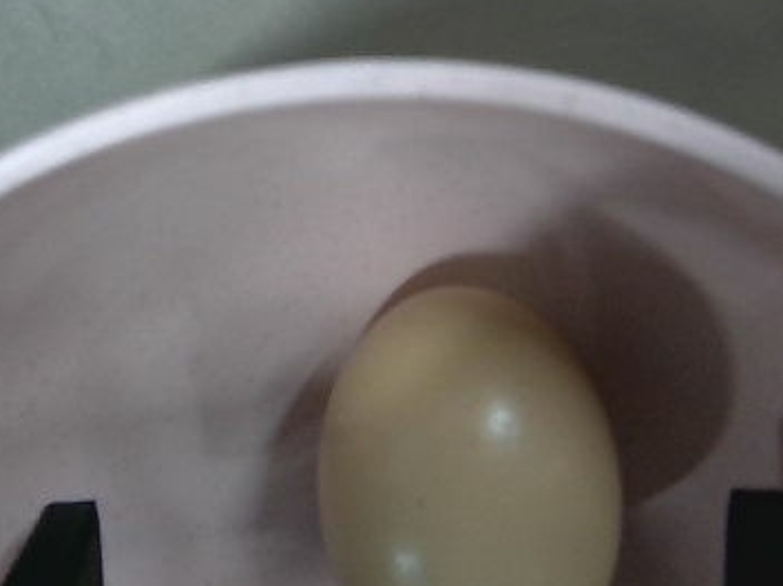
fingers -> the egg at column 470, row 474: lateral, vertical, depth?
0.7 cm right / 1.7 cm up / 2.1 cm back
